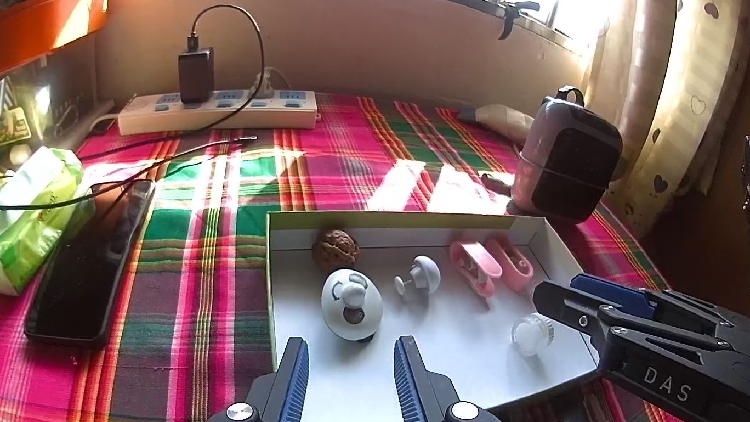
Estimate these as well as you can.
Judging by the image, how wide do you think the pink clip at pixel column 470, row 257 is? 26 mm
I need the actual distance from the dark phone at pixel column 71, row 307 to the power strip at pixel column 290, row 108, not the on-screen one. 310 mm
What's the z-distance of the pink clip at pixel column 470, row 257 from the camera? 242 mm
